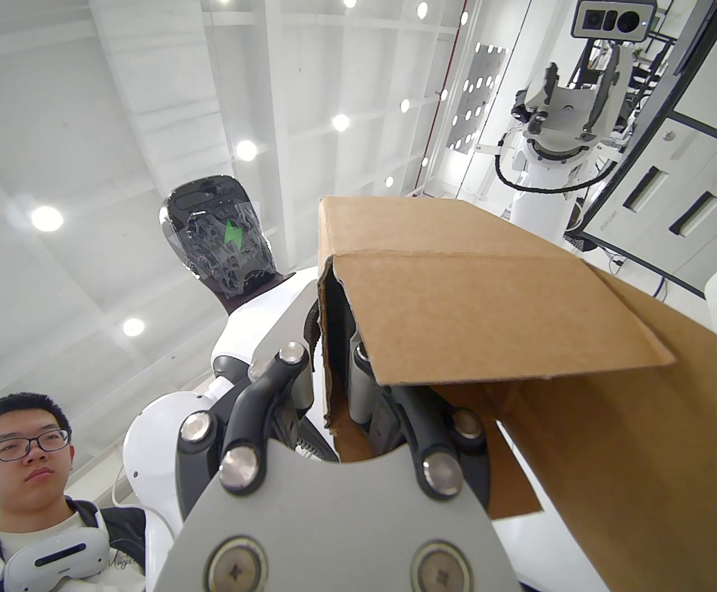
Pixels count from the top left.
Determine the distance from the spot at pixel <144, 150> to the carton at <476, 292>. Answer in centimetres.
440.6
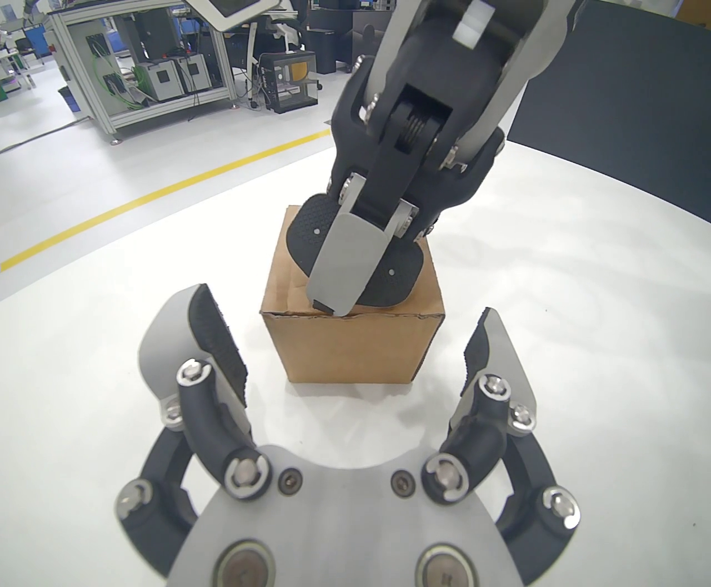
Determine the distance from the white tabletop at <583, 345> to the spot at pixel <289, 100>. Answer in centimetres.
312.0
